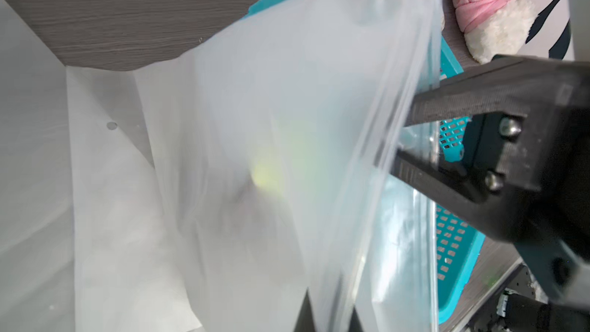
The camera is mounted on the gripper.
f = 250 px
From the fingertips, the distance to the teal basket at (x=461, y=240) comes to twenty-eight centimetres.
